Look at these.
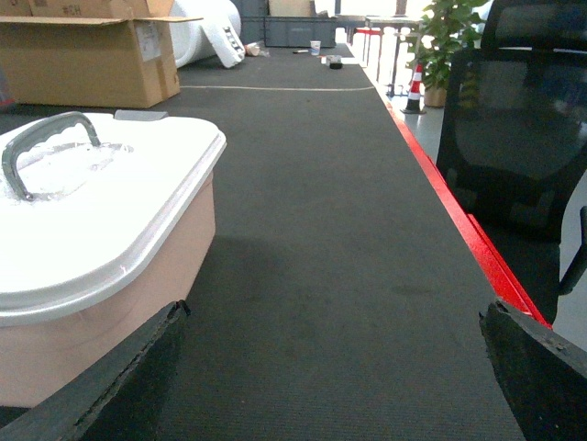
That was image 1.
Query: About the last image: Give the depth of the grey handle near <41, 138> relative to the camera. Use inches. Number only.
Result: 12.8
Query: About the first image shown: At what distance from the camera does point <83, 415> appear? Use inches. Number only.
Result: 2.6
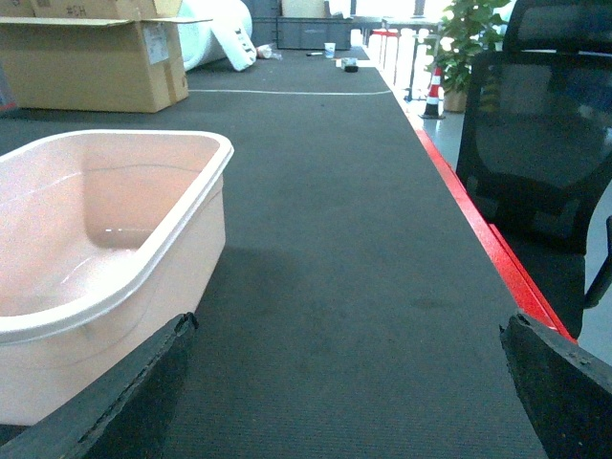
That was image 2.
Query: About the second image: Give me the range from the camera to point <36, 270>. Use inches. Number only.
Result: 16.7
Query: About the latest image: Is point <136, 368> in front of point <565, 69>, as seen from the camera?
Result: yes
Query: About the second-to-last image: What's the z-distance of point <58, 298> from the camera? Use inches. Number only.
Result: 8.1
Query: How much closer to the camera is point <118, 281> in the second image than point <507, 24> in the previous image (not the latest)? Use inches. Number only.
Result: 34.0
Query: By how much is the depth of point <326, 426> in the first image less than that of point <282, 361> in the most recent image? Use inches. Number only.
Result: 2.5
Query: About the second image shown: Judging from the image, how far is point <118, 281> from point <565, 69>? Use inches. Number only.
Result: 50.4
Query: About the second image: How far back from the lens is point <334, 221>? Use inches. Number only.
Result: 23.3
